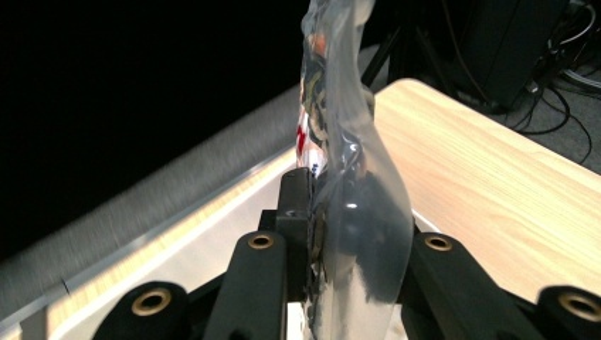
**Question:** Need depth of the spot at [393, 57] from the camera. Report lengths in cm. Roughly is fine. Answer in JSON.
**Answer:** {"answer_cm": 129}

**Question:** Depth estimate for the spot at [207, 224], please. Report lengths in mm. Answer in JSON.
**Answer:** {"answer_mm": 229}

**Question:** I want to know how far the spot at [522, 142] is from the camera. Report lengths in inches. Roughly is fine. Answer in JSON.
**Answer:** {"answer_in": 14}

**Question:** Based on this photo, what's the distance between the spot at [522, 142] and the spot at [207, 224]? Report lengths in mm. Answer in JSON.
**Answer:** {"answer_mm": 349}

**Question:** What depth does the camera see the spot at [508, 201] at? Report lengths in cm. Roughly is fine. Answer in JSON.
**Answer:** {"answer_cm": 30}

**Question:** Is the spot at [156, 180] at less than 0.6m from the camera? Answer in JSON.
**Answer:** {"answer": false}

